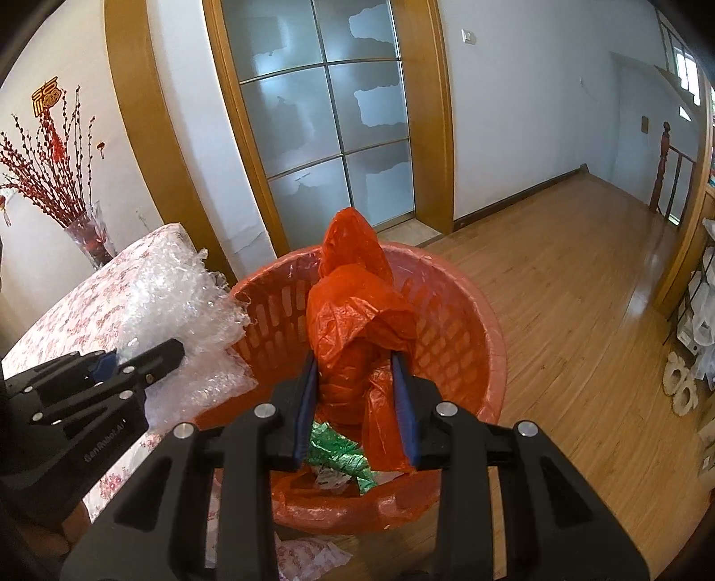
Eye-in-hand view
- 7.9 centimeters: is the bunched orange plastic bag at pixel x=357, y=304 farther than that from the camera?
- Yes
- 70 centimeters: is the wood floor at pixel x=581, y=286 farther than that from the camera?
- Yes
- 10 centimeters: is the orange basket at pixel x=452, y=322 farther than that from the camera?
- Yes
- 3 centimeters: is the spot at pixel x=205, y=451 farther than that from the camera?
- Yes
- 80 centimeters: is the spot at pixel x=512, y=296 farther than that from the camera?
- Yes
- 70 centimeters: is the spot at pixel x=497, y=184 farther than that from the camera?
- Yes
